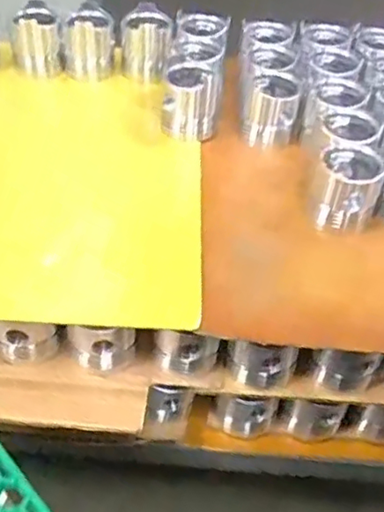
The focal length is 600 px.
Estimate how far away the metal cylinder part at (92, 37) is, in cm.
100.5
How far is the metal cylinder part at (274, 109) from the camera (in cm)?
89.2
